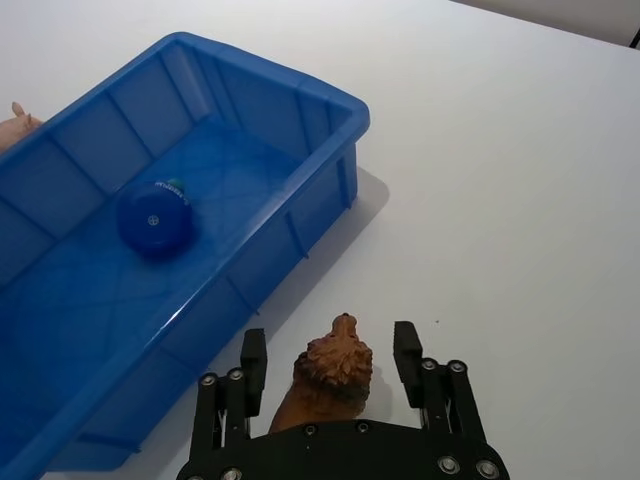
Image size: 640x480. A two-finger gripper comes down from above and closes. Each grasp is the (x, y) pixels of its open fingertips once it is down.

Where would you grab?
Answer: [[103, 235], [221, 205]]

